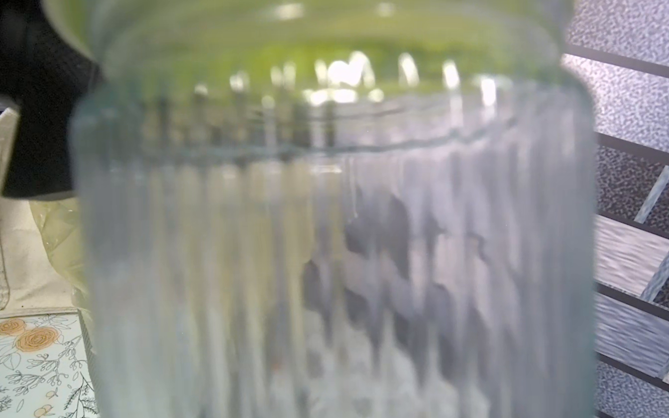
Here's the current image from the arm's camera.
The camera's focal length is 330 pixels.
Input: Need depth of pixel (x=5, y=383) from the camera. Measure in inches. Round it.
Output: roughly 15 in
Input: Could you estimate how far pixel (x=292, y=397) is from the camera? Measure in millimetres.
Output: roughly 81 mm
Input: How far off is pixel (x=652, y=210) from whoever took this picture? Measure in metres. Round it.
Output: roughly 0.41 m
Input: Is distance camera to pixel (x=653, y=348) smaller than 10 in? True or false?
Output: false
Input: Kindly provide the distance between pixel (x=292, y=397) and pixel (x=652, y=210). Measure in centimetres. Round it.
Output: roughly 54 cm
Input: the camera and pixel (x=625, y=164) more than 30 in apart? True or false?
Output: false
